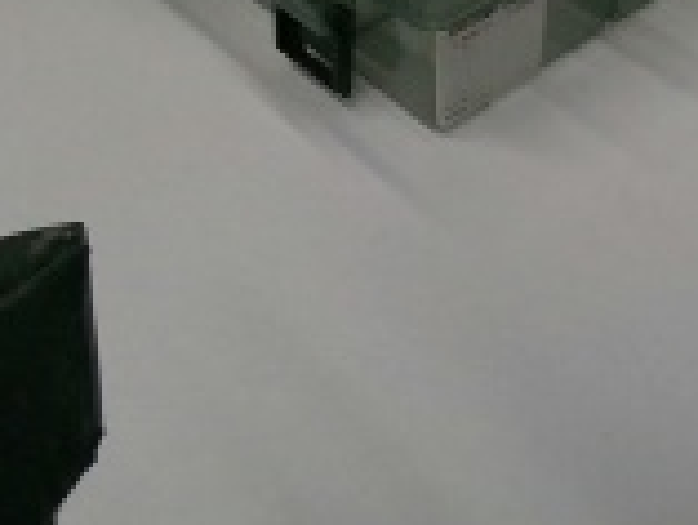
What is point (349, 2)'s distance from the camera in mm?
223

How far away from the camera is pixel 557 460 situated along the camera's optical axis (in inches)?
6.83

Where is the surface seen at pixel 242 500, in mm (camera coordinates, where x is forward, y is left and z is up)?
(176, 18, -41)

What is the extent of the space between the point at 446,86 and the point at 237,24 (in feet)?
0.244

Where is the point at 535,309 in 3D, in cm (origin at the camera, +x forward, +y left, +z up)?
(19.6, -3.8, -1.0)

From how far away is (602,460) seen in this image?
0.172 m

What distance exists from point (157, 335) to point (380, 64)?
0.084 m

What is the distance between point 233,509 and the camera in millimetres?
175

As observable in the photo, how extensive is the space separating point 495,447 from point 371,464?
0.89 inches

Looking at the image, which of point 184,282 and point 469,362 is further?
point 184,282

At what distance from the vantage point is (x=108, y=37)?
10.63 inches

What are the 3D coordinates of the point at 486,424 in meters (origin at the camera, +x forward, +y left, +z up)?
(0.180, -0.026, -0.030)

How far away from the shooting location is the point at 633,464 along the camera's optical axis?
6.74 inches

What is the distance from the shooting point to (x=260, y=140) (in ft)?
0.778

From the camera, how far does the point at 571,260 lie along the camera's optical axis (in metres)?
0.203

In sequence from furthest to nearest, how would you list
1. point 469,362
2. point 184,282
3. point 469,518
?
point 184,282 > point 469,362 > point 469,518

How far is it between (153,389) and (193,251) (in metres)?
0.035

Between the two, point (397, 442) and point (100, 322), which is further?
point (100, 322)

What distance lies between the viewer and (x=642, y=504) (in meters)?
0.166

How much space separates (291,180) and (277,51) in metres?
0.049

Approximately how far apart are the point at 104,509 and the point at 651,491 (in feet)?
0.313

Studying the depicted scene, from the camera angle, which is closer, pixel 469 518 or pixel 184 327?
pixel 469 518

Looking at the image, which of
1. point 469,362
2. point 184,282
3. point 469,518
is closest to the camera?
point 469,518
